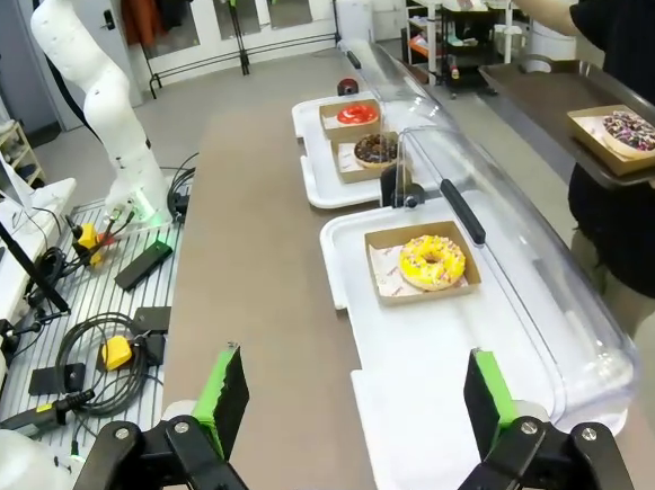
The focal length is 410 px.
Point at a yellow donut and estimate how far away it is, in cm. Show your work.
Location: (431, 259)
Opposite edges: (399, 263), (465, 263)
Apparent size = 465 − 399 = 66 px
Real size ≈ 9.2 cm
Distance from the camera = focal length × real size ÷ apparent size = 410 × 9.2 ÷ 66 = 57.2 cm
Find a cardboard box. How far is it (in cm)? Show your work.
Location: (378, 240)
Opposite edges: (369, 270), (471, 255)
Apparent size = √((471 − 369)² + (270 − 255)²) = 103 px
Real size ≈ 14.9 cm
Distance from the camera = focal length × real size ÷ apparent size = 410 × 14.9 ÷ 103 = 59.3 cm
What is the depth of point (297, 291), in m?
0.602
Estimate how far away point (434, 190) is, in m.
0.695
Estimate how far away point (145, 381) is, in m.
0.674
